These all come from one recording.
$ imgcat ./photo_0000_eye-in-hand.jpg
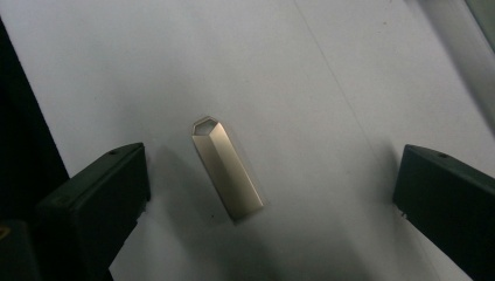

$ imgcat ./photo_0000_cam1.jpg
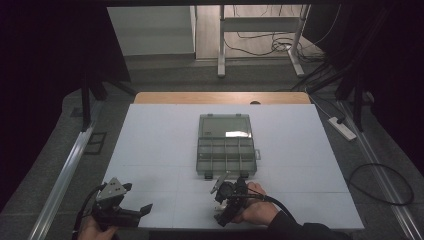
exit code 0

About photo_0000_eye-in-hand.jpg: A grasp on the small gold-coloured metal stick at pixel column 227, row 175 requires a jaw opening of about 13 mm.
